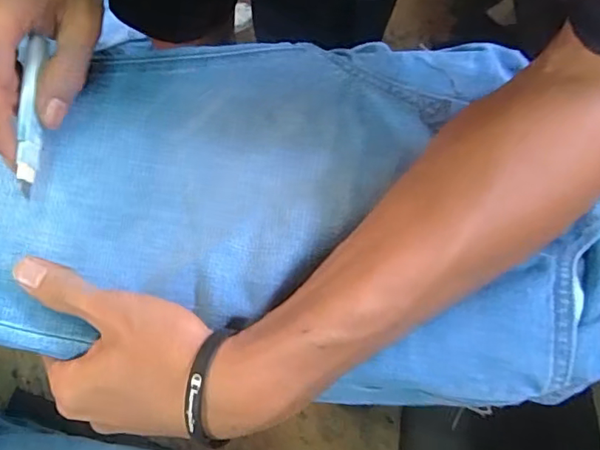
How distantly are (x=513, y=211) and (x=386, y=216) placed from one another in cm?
5.6

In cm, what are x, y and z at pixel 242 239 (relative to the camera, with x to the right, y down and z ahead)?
(-3.5, 0.8, 30.8)

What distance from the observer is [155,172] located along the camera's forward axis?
1.039 ft

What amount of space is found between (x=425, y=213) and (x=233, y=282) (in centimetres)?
10.3

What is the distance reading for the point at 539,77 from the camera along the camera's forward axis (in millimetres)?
308

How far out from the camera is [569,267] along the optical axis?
316 millimetres

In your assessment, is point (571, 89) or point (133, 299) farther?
point (571, 89)

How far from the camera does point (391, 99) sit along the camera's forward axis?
1.192 feet

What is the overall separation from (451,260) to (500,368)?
6.8cm

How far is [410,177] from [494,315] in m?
0.081

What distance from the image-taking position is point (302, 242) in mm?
309

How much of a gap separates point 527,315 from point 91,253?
9.10 inches

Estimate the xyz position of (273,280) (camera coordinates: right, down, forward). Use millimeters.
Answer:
(-17, 30, 297)

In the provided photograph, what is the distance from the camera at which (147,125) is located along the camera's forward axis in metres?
0.330

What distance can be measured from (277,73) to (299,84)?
17 mm

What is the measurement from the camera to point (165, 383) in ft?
0.794

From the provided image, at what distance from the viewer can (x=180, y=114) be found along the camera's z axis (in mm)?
338

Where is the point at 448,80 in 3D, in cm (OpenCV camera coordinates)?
(9.0, -9.4, 37.5)

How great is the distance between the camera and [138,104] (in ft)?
1.101

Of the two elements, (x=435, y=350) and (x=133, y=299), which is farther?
(x=435, y=350)

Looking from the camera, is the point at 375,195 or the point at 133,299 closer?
the point at 133,299
